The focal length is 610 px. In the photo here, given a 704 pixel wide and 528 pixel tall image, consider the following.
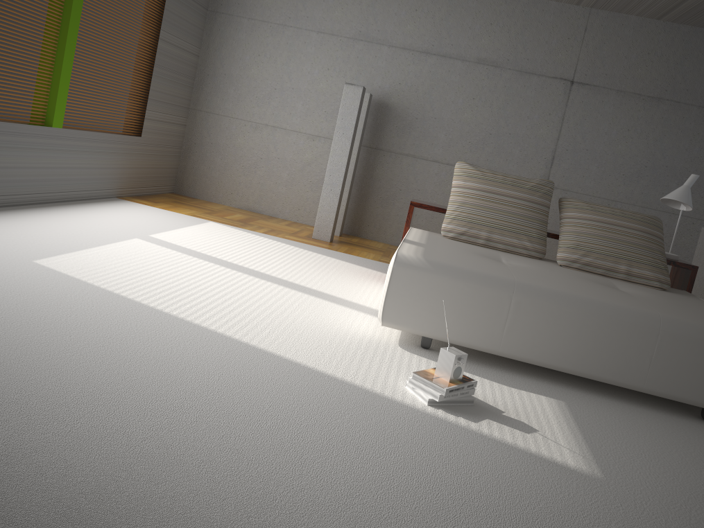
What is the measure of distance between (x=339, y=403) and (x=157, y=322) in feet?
3.43

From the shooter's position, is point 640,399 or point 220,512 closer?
point 220,512

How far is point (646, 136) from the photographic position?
6809 mm

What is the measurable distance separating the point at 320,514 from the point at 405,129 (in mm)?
5920

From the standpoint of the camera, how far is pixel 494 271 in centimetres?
350

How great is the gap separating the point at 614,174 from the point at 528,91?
136 centimetres

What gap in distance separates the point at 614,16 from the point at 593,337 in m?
4.89

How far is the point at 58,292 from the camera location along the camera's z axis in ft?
10.3

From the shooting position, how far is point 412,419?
2.56m

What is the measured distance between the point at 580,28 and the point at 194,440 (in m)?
6.48

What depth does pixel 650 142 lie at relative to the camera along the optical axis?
681cm

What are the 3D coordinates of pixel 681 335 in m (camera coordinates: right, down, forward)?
(1.73, 0.37, 3.25)

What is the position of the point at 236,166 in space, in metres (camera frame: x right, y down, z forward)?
(-1.44, -1.21, 7.57)

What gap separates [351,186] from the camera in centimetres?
712

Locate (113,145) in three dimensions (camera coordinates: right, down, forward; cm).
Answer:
(-239, -118, 608)

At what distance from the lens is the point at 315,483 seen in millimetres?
1941

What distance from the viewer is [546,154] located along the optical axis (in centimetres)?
700

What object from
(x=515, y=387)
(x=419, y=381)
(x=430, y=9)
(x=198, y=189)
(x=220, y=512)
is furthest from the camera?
(x=198, y=189)

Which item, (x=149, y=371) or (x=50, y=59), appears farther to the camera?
(x=50, y=59)

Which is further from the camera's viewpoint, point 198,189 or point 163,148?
point 198,189

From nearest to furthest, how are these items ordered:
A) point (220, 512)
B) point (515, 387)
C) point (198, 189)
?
point (220, 512) → point (515, 387) → point (198, 189)

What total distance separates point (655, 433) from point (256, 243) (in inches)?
142

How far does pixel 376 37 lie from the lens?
7.08m
